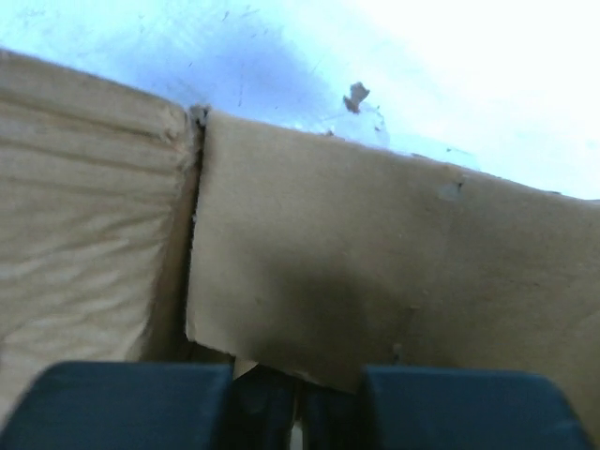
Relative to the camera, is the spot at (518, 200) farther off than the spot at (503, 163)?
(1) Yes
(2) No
2
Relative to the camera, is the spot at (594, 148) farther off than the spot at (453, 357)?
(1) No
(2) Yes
2
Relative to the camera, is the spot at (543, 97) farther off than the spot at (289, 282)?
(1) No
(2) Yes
2
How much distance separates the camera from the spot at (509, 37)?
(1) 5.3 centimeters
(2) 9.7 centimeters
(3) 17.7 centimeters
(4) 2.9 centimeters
3
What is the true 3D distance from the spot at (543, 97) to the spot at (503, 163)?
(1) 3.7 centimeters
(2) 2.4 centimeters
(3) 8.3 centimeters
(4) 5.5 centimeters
1
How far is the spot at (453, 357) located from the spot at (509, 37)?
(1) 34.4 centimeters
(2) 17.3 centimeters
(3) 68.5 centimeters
2
